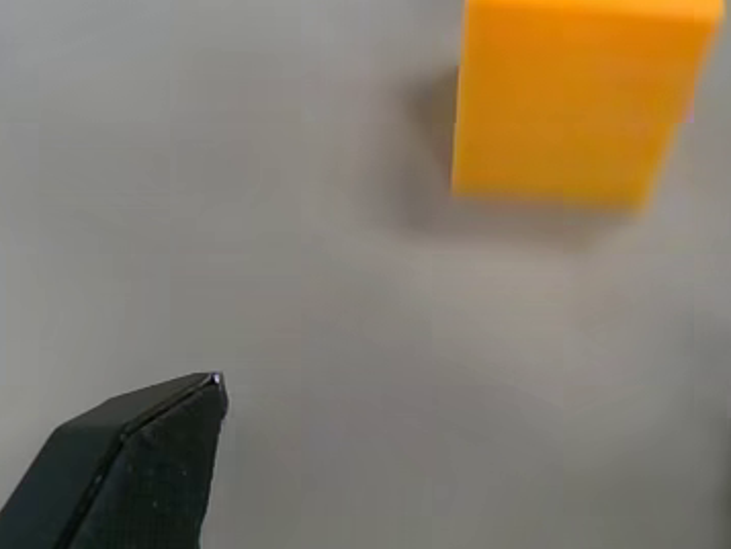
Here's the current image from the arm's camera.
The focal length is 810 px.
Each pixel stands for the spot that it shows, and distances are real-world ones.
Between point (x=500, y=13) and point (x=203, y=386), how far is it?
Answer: 56 millimeters
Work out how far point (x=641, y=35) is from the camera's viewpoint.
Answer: 97 millimeters
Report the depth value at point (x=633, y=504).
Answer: 95 millimeters
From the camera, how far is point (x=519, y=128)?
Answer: 109 millimeters
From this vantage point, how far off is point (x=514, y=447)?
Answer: 100 millimeters
